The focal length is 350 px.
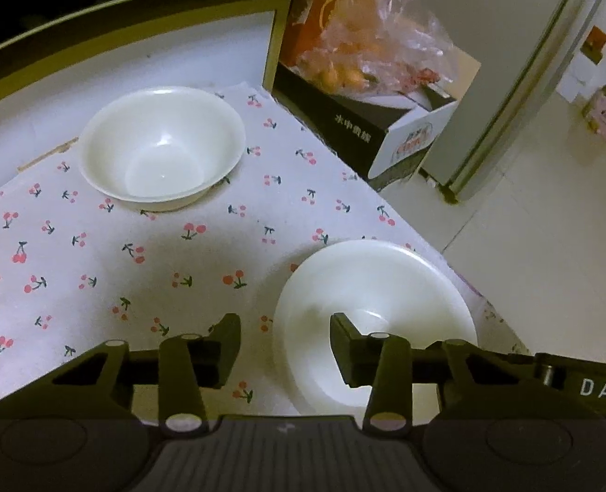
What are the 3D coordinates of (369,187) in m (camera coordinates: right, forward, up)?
(0.053, 0.269, 0.046)

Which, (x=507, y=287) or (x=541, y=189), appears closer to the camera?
(x=507, y=287)

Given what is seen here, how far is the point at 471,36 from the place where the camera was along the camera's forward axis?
489mm

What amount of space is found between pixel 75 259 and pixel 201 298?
89 millimetres

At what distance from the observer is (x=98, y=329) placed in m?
0.17

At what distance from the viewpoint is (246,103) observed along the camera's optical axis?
0.29 m

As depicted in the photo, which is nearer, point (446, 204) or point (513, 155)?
point (446, 204)

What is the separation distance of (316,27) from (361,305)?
17.75 inches

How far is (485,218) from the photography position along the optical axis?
2.519 ft

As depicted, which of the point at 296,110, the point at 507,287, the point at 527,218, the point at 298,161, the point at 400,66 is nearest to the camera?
the point at 298,161

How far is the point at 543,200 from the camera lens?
35.50 inches

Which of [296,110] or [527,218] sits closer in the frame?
[296,110]

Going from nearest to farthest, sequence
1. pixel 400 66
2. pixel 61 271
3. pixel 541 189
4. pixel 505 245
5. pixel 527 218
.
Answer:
pixel 61 271, pixel 400 66, pixel 505 245, pixel 527 218, pixel 541 189

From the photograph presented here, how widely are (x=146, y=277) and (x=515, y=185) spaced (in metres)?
1.03

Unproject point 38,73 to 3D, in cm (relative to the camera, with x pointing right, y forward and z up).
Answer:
(-19.5, 17.7, 12.9)

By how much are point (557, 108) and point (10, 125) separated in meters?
2.29

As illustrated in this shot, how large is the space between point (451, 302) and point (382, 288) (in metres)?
0.04

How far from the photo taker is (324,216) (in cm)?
24.7

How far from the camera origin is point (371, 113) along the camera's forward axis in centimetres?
47.2

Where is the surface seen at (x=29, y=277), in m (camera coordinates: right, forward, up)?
(-0.175, 0.172, -0.021)

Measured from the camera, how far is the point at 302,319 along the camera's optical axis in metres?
0.18

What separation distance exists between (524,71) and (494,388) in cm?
63.4

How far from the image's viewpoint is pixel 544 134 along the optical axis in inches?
47.48
